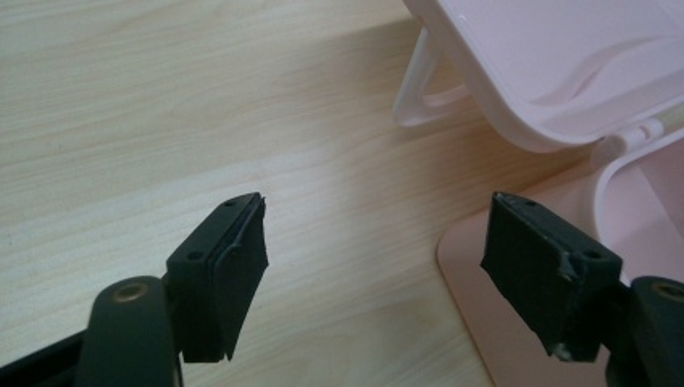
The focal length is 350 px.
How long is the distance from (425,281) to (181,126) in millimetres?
182

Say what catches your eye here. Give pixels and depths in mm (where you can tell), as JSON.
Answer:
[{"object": "thin looped handle", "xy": [420, 89]}, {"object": "smooth pink lid", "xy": [565, 65], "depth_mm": 168}]

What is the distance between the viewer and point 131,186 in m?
0.200

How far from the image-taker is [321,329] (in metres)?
0.205

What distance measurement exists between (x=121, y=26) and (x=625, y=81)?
0.283 meters

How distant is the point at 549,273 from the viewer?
0.243 feet

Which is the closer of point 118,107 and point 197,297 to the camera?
point 197,297

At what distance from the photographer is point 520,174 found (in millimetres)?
264

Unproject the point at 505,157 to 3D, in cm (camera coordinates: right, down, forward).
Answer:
(12.6, -2.7, 26.5)

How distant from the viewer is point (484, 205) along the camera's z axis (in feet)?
0.820

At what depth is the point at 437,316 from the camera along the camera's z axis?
0.223 meters

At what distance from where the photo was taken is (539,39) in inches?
6.79

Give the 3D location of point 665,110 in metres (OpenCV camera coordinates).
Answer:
(0.125, -0.032, 0.134)

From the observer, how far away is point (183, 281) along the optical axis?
66mm

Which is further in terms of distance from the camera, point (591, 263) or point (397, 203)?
point (397, 203)

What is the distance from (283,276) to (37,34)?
0.207m

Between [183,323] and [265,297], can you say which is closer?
[183,323]

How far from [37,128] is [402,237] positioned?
225 millimetres
